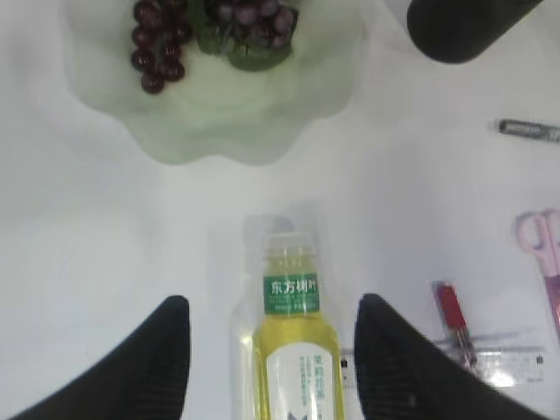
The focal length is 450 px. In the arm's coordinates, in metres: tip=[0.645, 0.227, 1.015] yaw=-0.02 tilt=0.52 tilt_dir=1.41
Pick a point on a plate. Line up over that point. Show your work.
Plate: pixel (213, 129)
Where the gripper would land: (243, 290)
Offset right in the image ≈ -0.028 m
Offset up in the image ≈ 0.132 m
Image right, in the arm's axes = (cos(yaw), sin(yaw)) = (cos(-0.02), sin(-0.02)) = (1.000, -0.020)
Image up, in the arm's axes = (-sin(yaw), cos(yaw)) = (0.020, 1.000)
Move = offset right × image right + offset up × image up = -0.028 × (1.000, -0.020) + 0.132 × (0.020, 1.000) = (-0.025, 0.133) m
New position = tip + move = (0.645, 0.227) + (-0.025, 0.133) = (0.620, 0.360) m
Length of the move = √((-0.025)² + 0.133²) = 0.135 m
Lined up before moving (within 0.02 m)? 0.135 ≥ 0.02, so no
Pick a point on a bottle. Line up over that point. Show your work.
Bottle: pixel (295, 351)
Where the gripper would land: (243, 290)
Offset right in the image ≈ 0.033 m
Offset up in the image ≈ -0.037 m
Image right, in the arm's axes = (cos(yaw), sin(yaw)) = (cos(-0.02), sin(-0.02)) = (1.000, -0.020)
Image up, in the arm's axes = (-sin(yaw), cos(yaw)) = (0.020, 1.000)
Move = offset right × image right + offset up × image up = 0.033 × (1.000, -0.020) + (-0.037) × (0.020, 1.000) = (0.032, -0.038) m
New position = tip + move = (0.645, 0.227) + (0.032, -0.038) = (0.677, 0.189) m
Length of the move = √(0.032² + (-0.038)²) = 0.050 m
Lined up before moving (within 0.02 m)? 0.050 ≥ 0.02, so no
